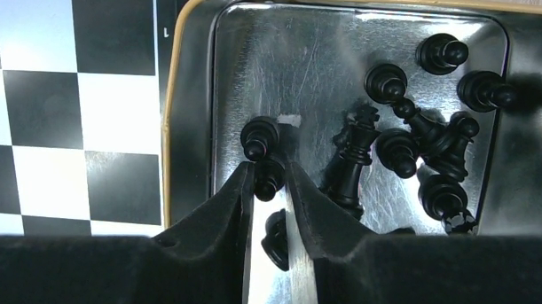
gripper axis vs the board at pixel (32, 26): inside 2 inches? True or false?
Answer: false
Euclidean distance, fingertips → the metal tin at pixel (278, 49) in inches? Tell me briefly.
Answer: 1.9 inches, roughly.
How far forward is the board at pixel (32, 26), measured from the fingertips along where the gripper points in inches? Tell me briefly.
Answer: I'd say 1.6 inches.
